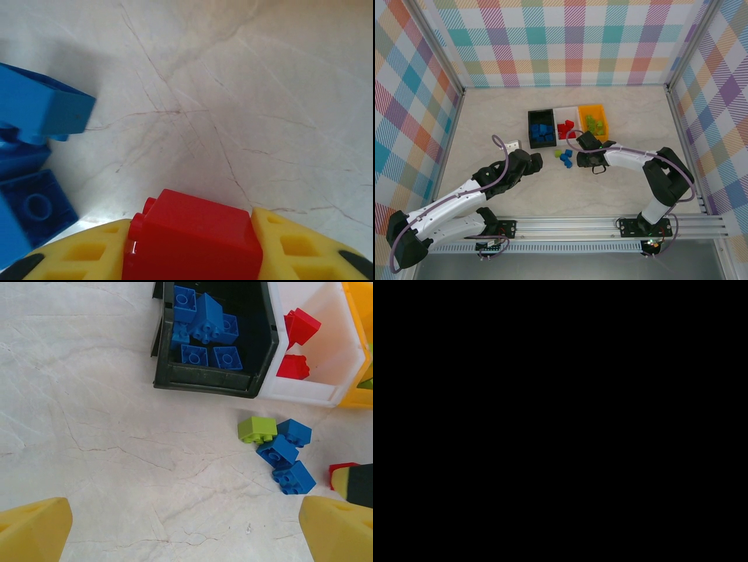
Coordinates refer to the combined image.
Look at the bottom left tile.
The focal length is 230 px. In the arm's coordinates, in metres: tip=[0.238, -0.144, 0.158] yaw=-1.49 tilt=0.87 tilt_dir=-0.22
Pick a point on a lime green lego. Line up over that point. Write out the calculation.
Lime green lego: at (256, 429)
Going straight down, the gripper lands at: (136, 510)
Error right in the picture ≈ 0.119 m
Error up in the picture ≈ 0.080 m
Picture right, in the arm's axes = (cos(yaw), sin(yaw)) = (cos(-1.49), sin(-1.49)) = (0.081, -0.997)
Picture up, in the arm's axes = (-sin(yaw), cos(yaw)) = (0.997, 0.081)
Move = error right × picture right + error up × picture up = 0.119 × (0.081, -0.997) + 0.080 × (0.997, 0.081) = (0.089, -0.112) m
Goal = tip + move = (0.238, -0.144) + (0.089, -0.112) = (0.327, -0.256) m
Distance to move = √(0.089² + (-0.112)²) = 0.143 m
Lined up before moving (within 0.02 m)? 0.143 ≥ 0.02, so no
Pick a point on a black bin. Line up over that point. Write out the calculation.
Black bin: at (203, 382)
Going straight down, the gripper lands at: (136, 510)
Error right in the picture ≈ 0.057 m
Error up in the picture ≈ 0.126 m
Picture right, in the arm's axes = (cos(yaw), sin(yaw)) = (cos(-1.49), sin(-1.49)) = (0.081, -0.997)
Picture up, in the arm's axes = (-sin(yaw), cos(yaw)) = (0.997, 0.081)
Move = error right × picture right + error up × picture up = 0.057 × (0.081, -0.997) + 0.126 × (0.997, 0.081) = (0.130, -0.047) m
Goal = tip + move = (0.238, -0.144) + (0.130, -0.047) = (0.368, -0.191) m
Distance to move = √(0.130² + (-0.047)²) = 0.138 m
Lined up before moving (within 0.02 m)? 0.138 ≥ 0.02, so no
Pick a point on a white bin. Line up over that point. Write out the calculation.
White bin: at (302, 391)
Going straight down, the gripper lands at: (136, 510)
Error right in the picture ≈ 0.183 m
Error up in the picture ≈ 0.131 m
Picture right, in the arm's axes = (cos(yaw), sin(yaw)) = (cos(-1.49), sin(-1.49)) = (0.081, -0.997)
Picture up, in the arm's axes = (-sin(yaw), cos(yaw)) = (0.997, 0.081)
Move = error right × picture right + error up × picture up = 0.183 × (0.081, -0.997) + 0.131 × (0.997, 0.081) = (0.145, -0.172) m
Goal = tip + move = (0.238, -0.144) + (0.145, -0.172) = (0.383, -0.316) m
Distance to move = √(0.145² + (-0.172)²) = 0.225 m
Lined up before moving (within 0.02 m)? 0.225 ≥ 0.02, so no
